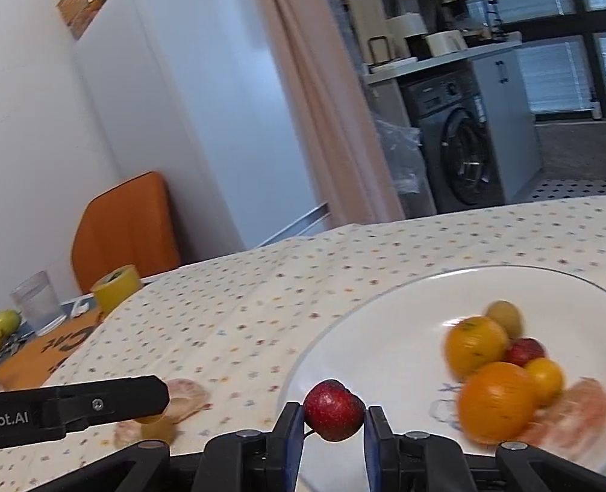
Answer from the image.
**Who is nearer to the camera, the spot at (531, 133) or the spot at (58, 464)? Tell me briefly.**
The spot at (58, 464), by the look of it.

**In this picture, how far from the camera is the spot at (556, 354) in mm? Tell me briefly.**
Close to 232mm.

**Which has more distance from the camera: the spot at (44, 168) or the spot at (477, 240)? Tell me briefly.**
The spot at (44, 168) is more distant.

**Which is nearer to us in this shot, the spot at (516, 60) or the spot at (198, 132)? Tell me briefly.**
The spot at (198, 132) is closest.

